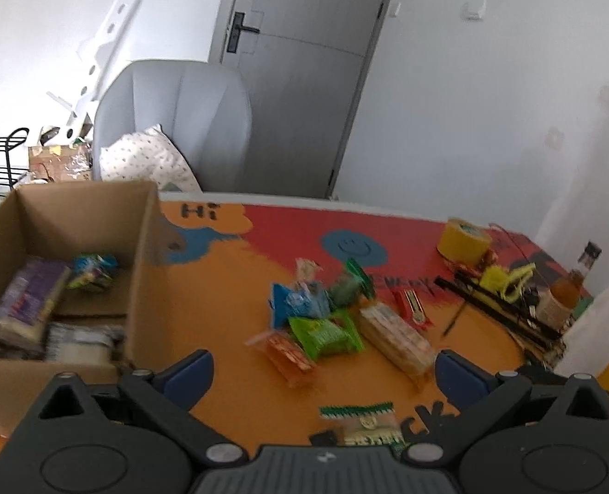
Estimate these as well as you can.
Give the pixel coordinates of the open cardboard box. (143,281)
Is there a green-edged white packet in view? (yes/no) Yes.
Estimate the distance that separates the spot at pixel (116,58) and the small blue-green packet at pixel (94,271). Approximately 173.0 cm.
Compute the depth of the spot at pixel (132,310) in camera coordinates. Approximately 16.2 cm.
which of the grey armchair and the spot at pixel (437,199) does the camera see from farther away The spot at pixel (437,199).
